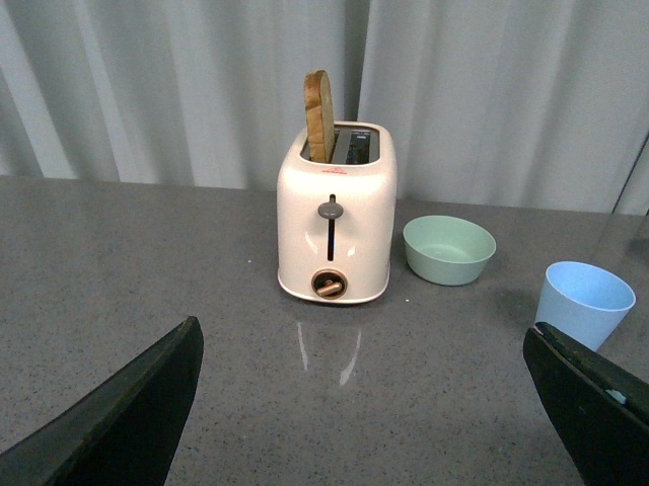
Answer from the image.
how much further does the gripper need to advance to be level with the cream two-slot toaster 279 millimeters
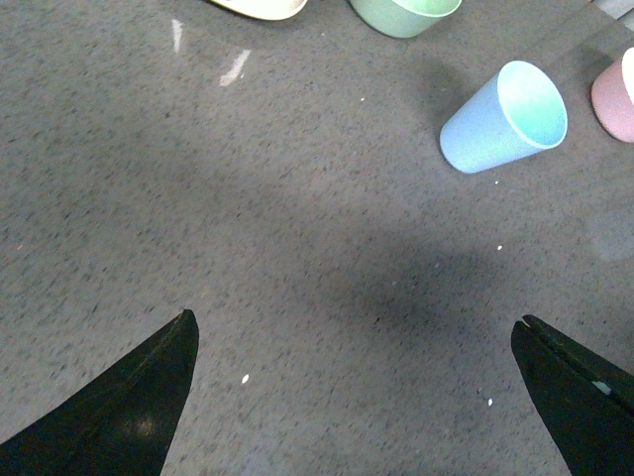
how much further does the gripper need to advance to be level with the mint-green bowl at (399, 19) 323 millimeters
